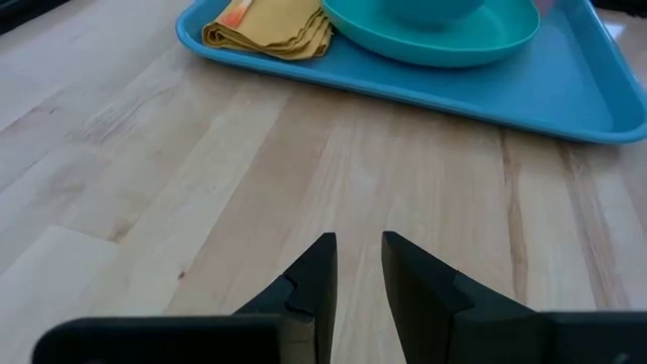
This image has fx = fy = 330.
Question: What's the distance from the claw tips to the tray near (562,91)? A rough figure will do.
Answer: 13 inches

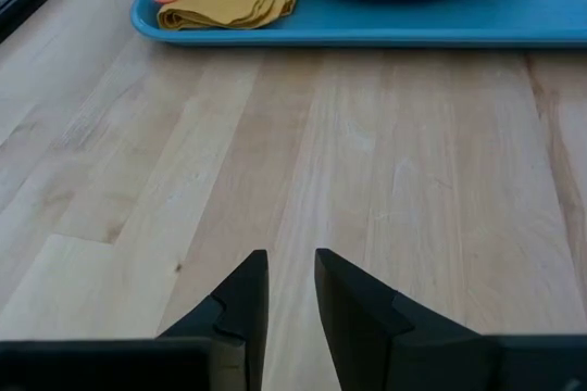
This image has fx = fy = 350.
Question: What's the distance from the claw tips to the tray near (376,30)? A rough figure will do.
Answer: 8 inches

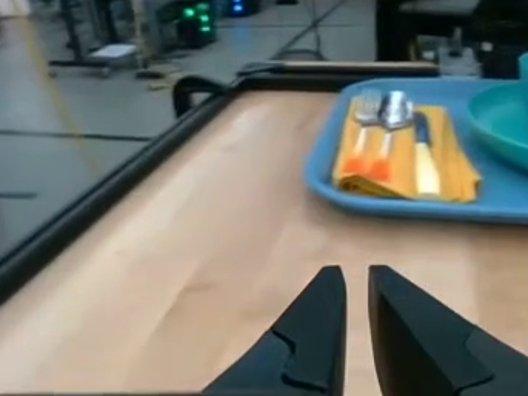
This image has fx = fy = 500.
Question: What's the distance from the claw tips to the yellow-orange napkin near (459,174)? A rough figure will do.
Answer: 14 inches

